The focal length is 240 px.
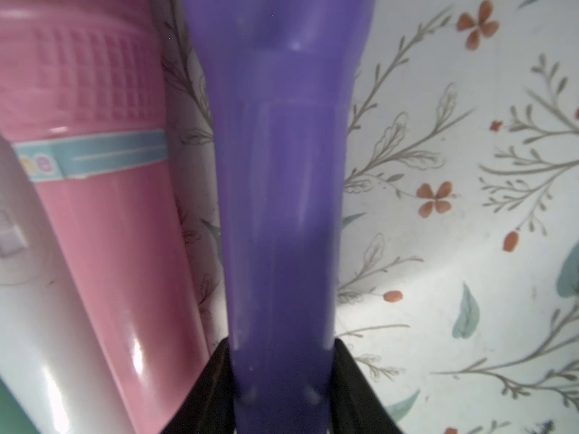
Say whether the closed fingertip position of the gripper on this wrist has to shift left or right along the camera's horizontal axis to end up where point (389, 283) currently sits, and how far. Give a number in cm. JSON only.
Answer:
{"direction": "right", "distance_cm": 4.5}

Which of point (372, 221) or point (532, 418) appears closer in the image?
point (372, 221)

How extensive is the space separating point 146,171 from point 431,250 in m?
0.11

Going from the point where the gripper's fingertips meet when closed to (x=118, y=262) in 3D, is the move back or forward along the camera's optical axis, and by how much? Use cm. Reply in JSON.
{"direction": "back", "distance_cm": 2.4}

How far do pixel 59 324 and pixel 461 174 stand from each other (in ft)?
0.53

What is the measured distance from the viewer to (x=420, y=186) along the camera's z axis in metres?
0.10

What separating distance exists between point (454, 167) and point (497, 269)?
4.6 centimetres

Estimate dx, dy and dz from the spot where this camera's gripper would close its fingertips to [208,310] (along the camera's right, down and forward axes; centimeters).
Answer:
(-3.7, -0.8, 1.8)

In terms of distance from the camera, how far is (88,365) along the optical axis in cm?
9.8

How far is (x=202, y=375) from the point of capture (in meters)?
0.07

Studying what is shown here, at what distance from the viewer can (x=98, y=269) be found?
0.233 ft

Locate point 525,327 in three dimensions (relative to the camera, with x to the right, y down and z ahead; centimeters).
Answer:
(10.5, 4.6, 11.1)

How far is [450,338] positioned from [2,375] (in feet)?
0.60

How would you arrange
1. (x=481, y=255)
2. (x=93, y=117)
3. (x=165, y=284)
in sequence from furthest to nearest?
(x=481, y=255), (x=165, y=284), (x=93, y=117)

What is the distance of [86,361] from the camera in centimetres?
9.7

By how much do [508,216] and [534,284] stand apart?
3.3 centimetres

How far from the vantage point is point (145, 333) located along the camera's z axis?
3.17 inches

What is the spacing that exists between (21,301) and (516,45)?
18.6 centimetres

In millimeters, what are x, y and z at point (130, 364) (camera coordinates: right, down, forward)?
(-54, 47, 82)

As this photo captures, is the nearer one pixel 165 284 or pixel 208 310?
pixel 165 284

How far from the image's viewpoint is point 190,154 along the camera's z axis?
9.5cm

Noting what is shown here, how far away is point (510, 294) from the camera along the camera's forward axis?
0.351ft

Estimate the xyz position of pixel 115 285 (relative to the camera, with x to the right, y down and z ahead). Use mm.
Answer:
(-53, 19, 73)

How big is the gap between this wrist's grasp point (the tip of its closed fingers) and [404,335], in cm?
5.8

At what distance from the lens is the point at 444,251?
103 millimetres

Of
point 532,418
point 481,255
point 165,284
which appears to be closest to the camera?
point 165,284
